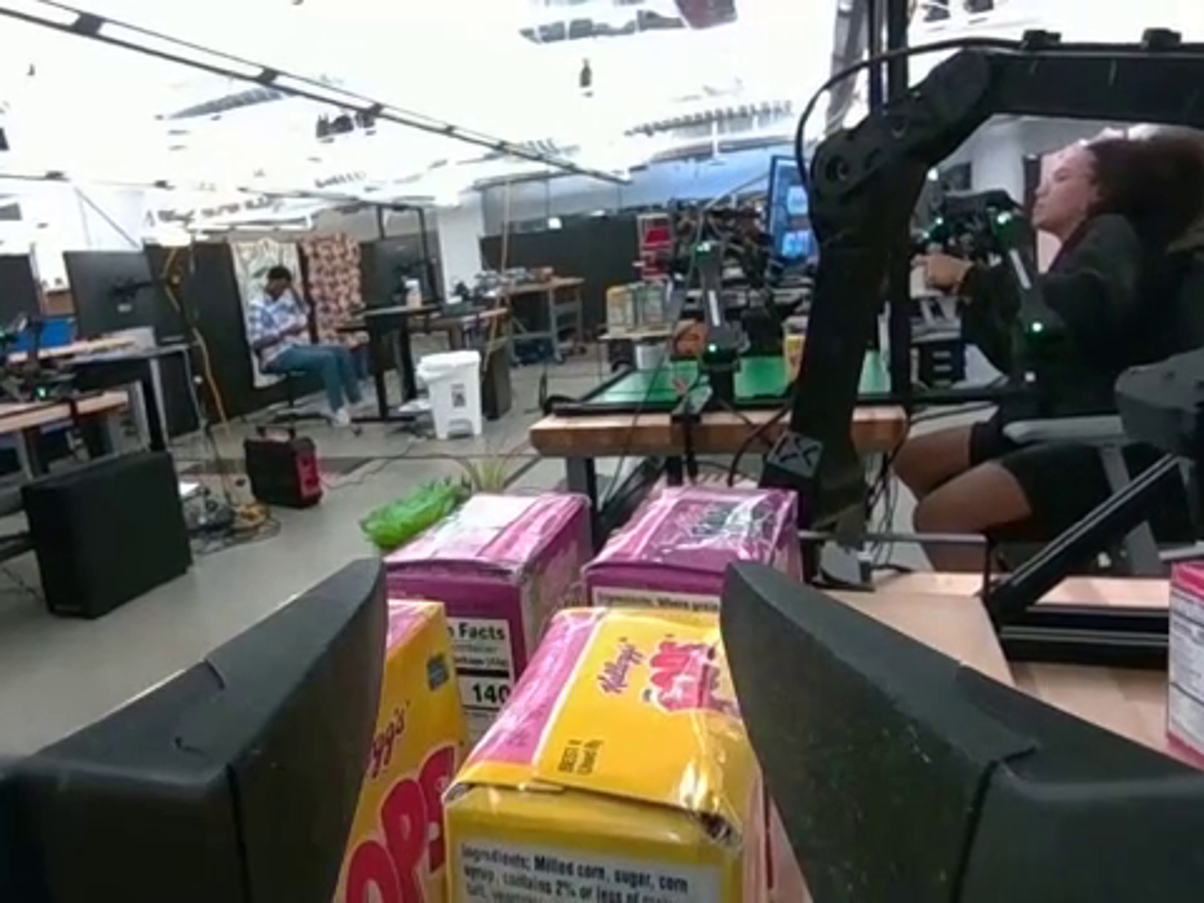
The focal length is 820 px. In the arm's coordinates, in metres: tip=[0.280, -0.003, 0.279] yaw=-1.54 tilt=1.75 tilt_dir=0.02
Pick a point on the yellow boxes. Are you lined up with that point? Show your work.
Yellow boxes: at (625, 751)
Spot straight below the gripper: (582, 794)
Error right in the picture ≈ 0.007 m
Error up in the picture ≈ 0.008 m
Picture right, in the arm's axes = (cos(yaw), sin(yaw)) = (cos(-1.54), sin(-1.54)) = (0.031, -1.000)
Picture up, in the arm's axes = (-sin(yaw), cos(yaw)) = (1.000, 0.031)
Move = error right · picture right + error up · picture up = 0.007 · (0.031, -1.000) + 0.008 · (1.000, 0.031) = (0.008, -0.007) m
Target = tip + move = (0.280, -0.003) + (0.008, -0.007) = (0.288, -0.010) m
Distance to move = √(0.008² + (-0.007)²) = 0.011 m
Lined up (within 0.02 m)? 0.011 < 0.02, so yes
